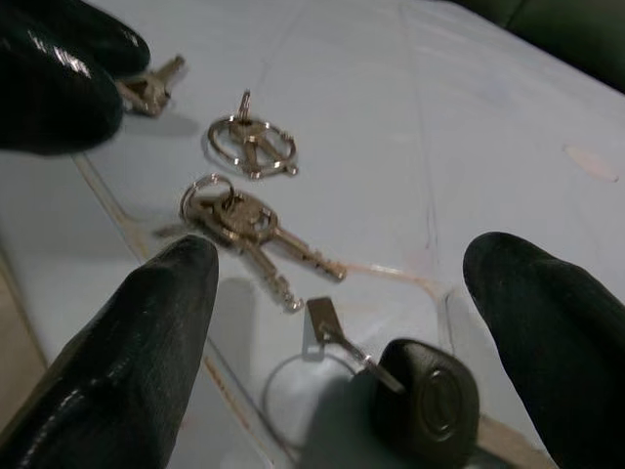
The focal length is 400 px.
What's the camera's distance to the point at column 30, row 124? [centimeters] 8.2
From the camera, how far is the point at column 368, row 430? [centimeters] 11.1
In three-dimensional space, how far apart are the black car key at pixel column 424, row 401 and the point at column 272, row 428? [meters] 0.042
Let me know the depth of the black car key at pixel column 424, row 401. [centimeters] 10.8
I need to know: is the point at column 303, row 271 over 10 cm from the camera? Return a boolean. True
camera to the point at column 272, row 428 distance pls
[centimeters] 10.4
